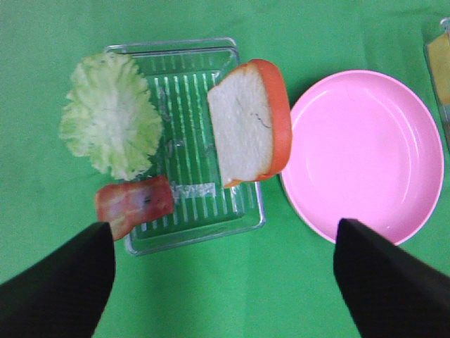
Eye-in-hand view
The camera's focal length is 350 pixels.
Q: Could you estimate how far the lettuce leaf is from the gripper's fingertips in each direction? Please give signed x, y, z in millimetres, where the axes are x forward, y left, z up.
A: (190, 100, 57)
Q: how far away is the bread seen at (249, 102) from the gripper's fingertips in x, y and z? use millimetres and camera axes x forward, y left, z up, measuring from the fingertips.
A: (172, -22, 75)
